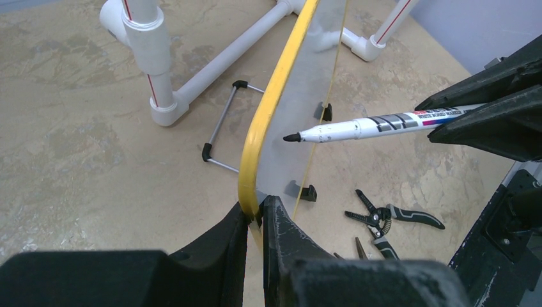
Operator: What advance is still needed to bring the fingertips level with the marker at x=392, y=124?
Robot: 1.7 centimetres
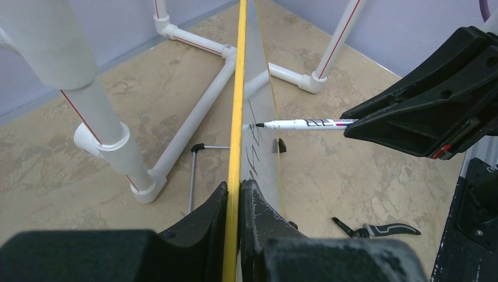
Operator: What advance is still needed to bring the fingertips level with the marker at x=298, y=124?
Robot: 7.9 centimetres
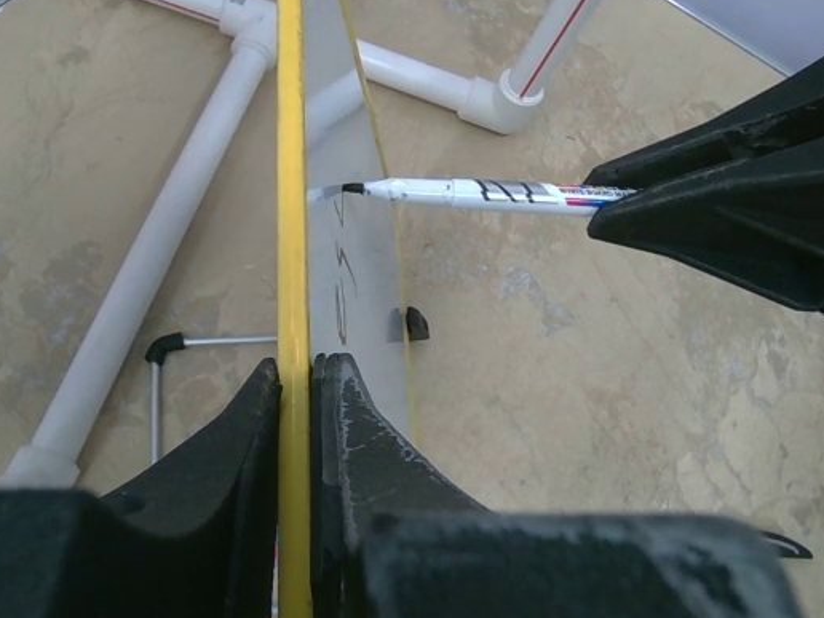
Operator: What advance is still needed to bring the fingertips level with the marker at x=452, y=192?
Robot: 8.0 centimetres
